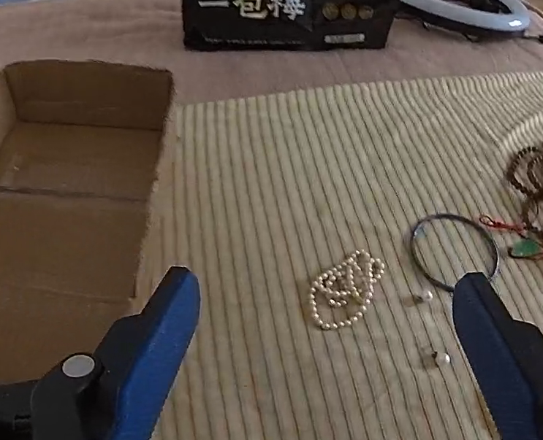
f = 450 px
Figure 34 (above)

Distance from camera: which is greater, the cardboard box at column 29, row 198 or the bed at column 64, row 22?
the bed

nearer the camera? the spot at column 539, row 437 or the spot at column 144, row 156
the spot at column 539, row 437

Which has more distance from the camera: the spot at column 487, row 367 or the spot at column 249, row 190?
the spot at column 249, row 190

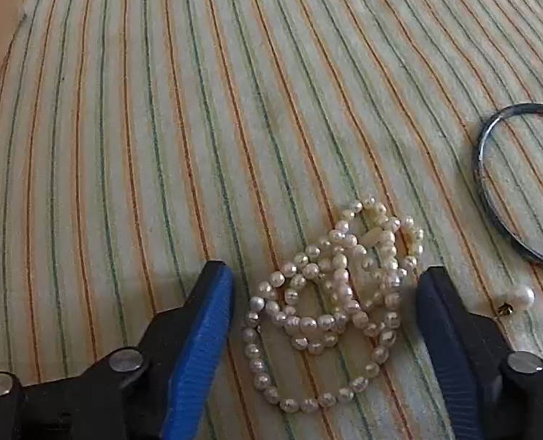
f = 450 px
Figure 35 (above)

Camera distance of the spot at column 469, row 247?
12.7cm

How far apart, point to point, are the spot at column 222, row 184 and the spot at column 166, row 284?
3.5cm

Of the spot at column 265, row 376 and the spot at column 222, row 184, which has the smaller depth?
the spot at column 265, row 376

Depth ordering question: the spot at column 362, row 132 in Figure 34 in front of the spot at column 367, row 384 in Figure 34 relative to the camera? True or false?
false

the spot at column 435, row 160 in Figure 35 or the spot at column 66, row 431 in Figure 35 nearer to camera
the spot at column 66, row 431 in Figure 35

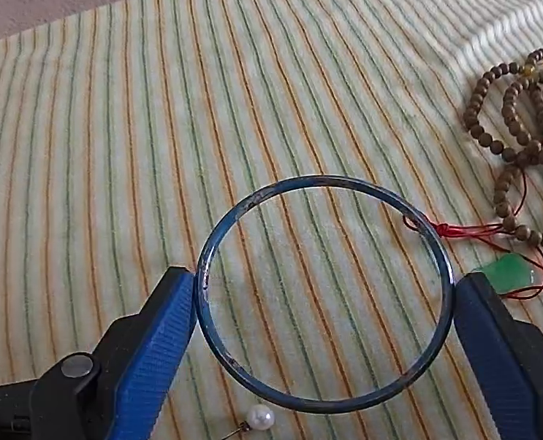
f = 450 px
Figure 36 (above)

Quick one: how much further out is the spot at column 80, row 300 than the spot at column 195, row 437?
2.0cm

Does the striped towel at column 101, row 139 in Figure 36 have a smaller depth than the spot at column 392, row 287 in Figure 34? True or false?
true

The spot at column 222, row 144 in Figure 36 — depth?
18.6cm

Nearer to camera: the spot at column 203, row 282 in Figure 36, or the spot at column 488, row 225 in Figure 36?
the spot at column 203, row 282 in Figure 36

